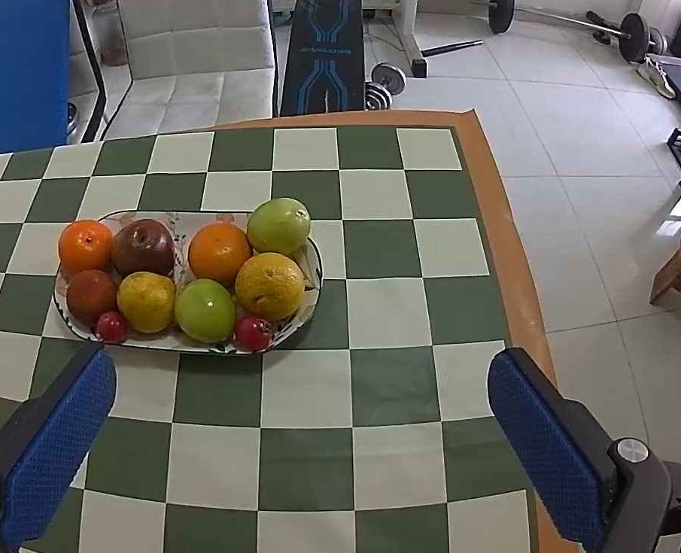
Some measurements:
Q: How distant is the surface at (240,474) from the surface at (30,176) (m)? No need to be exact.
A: 0.48 m
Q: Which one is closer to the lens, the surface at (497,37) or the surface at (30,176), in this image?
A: The surface at (30,176)
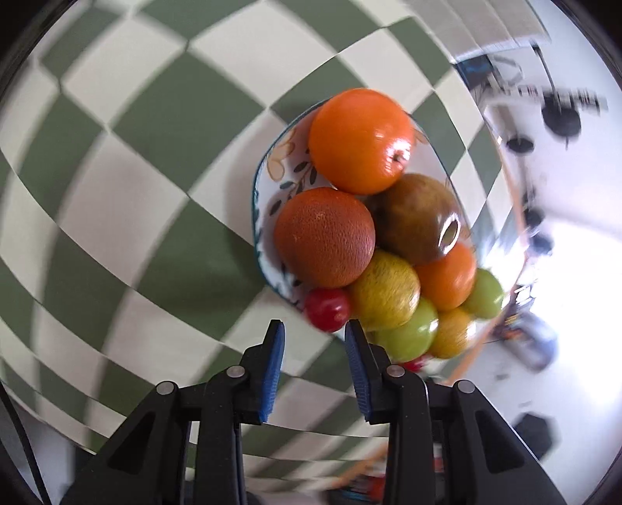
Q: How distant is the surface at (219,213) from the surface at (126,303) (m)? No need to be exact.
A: 0.10 m
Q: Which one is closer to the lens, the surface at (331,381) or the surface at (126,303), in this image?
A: The surface at (126,303)
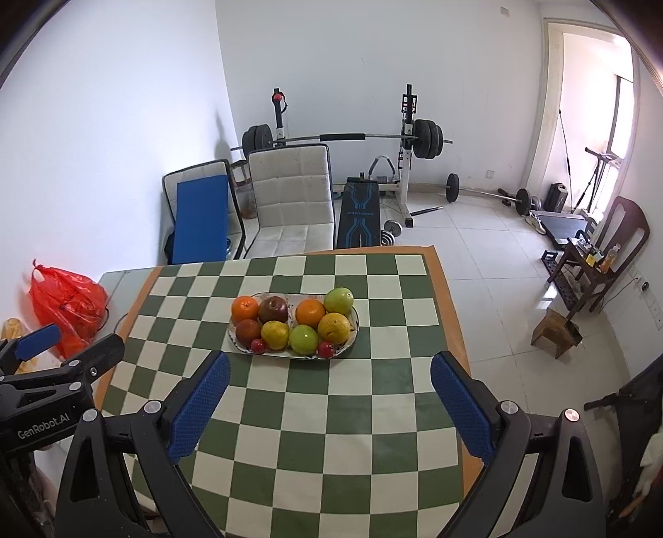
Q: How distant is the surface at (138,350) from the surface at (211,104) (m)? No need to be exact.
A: 1.83 m
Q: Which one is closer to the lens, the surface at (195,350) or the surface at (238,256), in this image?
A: The surface at (195,350)
